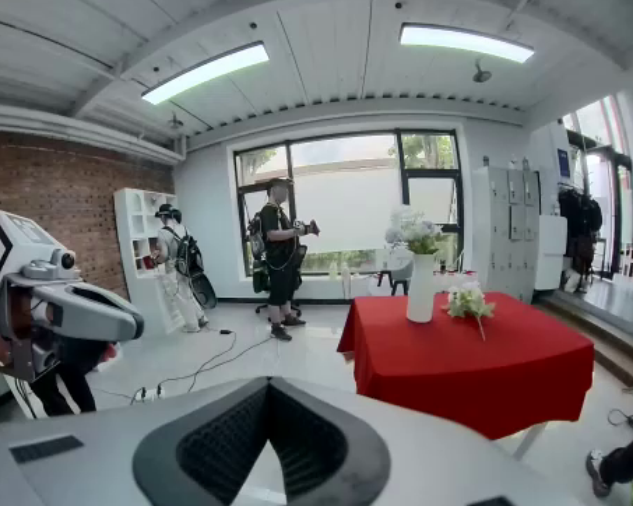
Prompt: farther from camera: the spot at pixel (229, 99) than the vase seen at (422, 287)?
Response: yes

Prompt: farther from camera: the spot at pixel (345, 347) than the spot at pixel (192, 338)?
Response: no

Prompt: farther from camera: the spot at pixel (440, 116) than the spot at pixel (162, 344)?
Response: yes

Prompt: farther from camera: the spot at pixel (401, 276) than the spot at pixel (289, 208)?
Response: no

